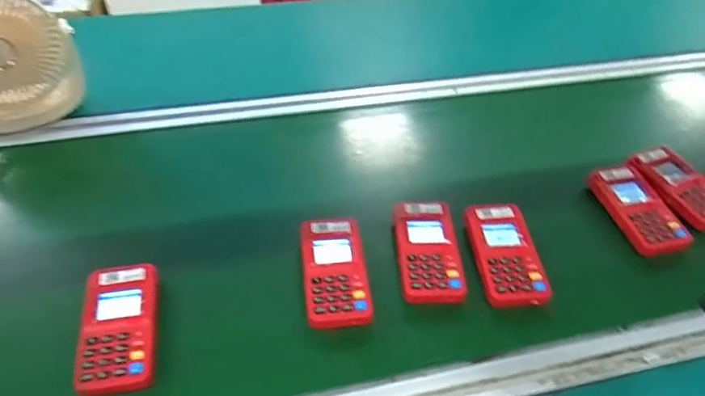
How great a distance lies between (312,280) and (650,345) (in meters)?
0.325

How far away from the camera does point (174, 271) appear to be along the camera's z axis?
84.3cm

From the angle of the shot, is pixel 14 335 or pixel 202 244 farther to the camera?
pixel 202 244

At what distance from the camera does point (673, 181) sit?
2.140 ft

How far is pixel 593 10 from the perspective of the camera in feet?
5.793

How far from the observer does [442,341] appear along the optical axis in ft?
1.731

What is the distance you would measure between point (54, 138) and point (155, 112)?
135 mm

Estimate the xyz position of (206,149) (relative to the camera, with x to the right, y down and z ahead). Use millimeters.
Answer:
(-229, -75, 846)

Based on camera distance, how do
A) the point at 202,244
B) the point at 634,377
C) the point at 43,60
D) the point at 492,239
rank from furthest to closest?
the point at 202,244
the point at 43,60
the point at 492,239
the point at 634,377

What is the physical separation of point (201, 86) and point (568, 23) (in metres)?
1.365

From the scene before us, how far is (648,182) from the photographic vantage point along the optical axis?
0.649 m

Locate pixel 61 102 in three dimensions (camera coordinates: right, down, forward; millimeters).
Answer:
(-376, -124, 698)

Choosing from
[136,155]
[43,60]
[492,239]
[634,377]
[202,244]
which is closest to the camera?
[634,377]

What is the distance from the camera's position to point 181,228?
0.836 metres

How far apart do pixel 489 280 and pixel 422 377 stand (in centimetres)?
12.6

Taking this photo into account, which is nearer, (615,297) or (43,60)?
(615,297)

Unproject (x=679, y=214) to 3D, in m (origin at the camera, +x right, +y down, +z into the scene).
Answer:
(0.380, 0.019, 0.627)

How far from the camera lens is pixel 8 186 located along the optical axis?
0.731m

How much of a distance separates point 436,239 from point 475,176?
49.15 inches

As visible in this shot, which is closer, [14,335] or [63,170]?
[14,335]

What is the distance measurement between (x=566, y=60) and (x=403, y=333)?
1.652m

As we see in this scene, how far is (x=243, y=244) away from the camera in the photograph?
2.969ft

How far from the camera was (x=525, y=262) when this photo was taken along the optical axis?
0.555 m
